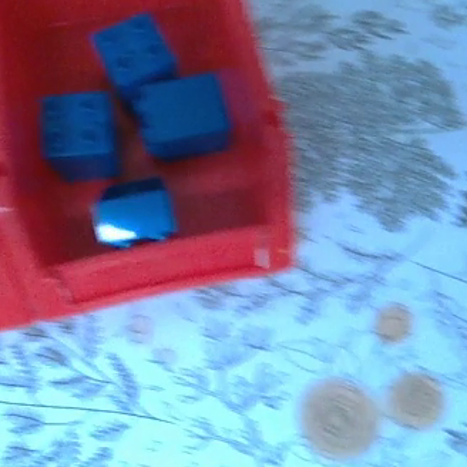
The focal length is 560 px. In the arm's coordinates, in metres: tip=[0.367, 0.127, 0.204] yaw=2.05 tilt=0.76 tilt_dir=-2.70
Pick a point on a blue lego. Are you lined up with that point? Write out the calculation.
Blue lego: pixel (77, 121)
Going straight down, the gripper lands at: (228, 386)
Error right in the picture ≈ -0.072 m
Error up in the picture ≈ 0.122 m
Picture right, in the arm's axes = (cos(yaw), sin(yaw)) = (cos(2.05), sin(2.05)) = (-0.461, 0.887)
Picture up, in the arm's axes = (-sin(yaw), cos(yaw)) = (-0.887, -0.461)
Move = error right × picture right + error up × picture up = -0.072 × (-0.461, 0.887) + 0.122 × (-0.887, -0.461) = (-0.075, -0.120) m
Goal = tip + move = (0.367, 0.127) + (-0.075, -0.120) = (0.292, 0.007) m
Length of the move = √((-0.075)² + (-0.120)²) = 0.142 m
Lined up (within 0.02 m)? 0.142 ≥ 0.02, so no
